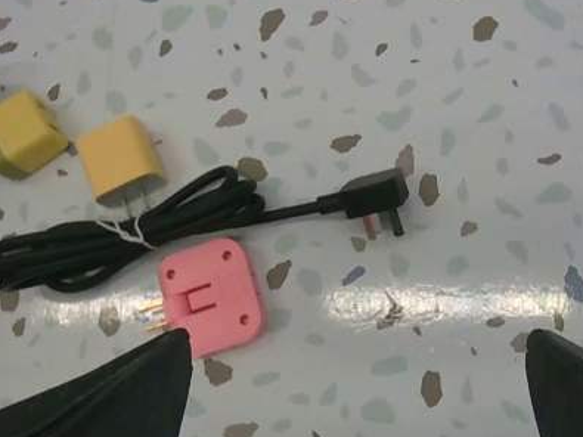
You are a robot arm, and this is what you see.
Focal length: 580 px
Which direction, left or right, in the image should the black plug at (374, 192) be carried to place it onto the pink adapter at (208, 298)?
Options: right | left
left
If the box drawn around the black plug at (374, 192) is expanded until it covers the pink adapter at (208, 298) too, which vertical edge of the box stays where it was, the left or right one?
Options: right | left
right
